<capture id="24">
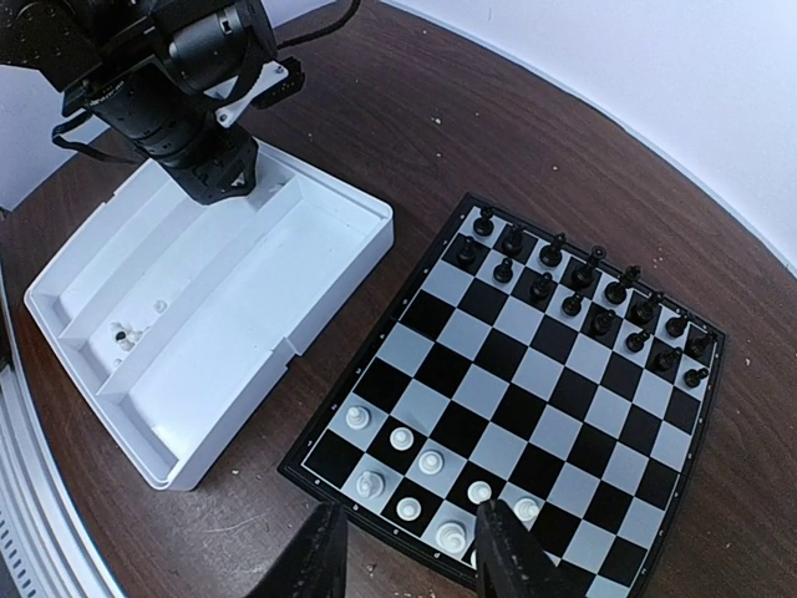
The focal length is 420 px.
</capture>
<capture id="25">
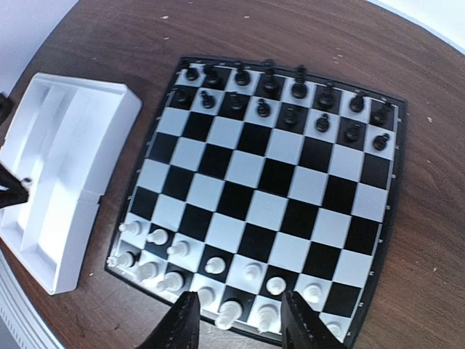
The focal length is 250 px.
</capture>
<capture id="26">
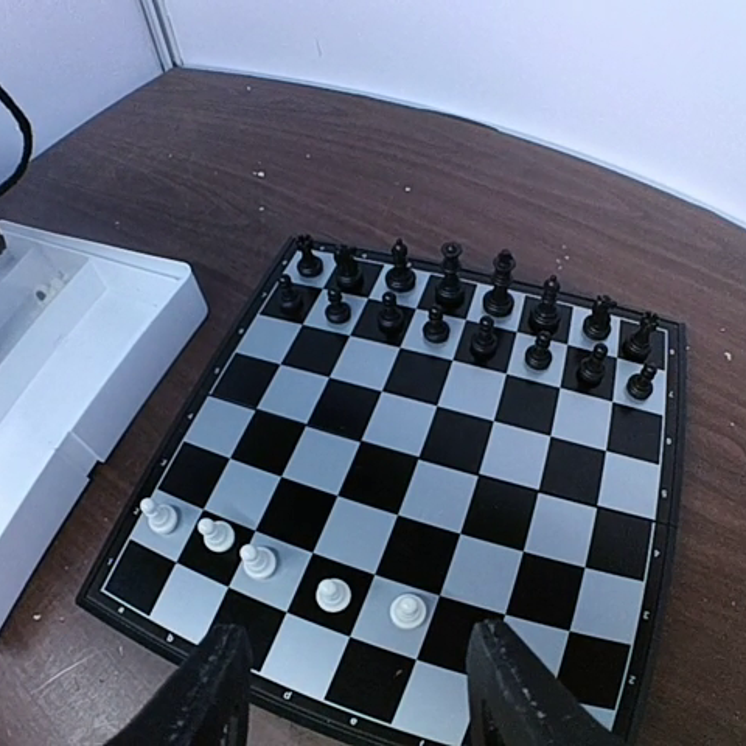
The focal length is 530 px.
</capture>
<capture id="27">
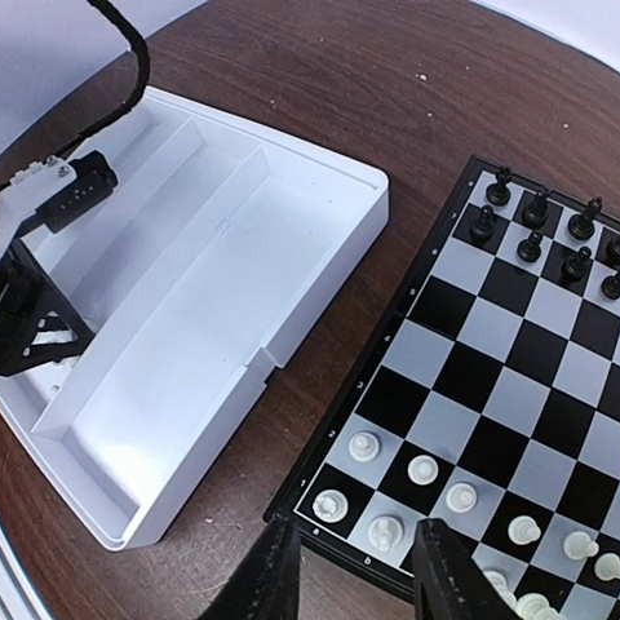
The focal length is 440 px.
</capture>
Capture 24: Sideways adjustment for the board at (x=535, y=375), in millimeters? right: 94 mm
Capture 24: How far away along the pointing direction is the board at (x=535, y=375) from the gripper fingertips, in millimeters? about 187 mm
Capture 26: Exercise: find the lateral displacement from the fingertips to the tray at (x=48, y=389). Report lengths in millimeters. left: 219 mm
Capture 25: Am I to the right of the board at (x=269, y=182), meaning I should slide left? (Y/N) N
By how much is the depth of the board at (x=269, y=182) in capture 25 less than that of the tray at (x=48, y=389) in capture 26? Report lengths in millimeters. 104 mm
